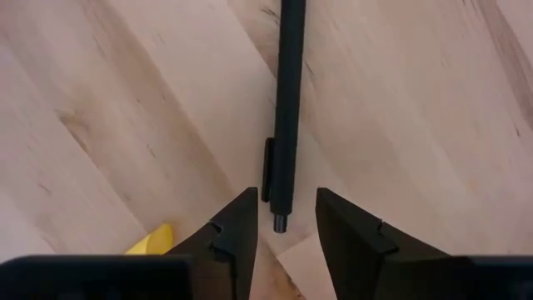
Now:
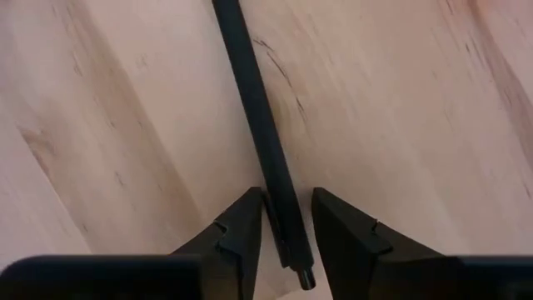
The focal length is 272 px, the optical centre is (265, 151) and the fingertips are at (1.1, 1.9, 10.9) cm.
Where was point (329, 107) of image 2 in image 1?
[338, 71]
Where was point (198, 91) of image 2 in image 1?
[220, 64]
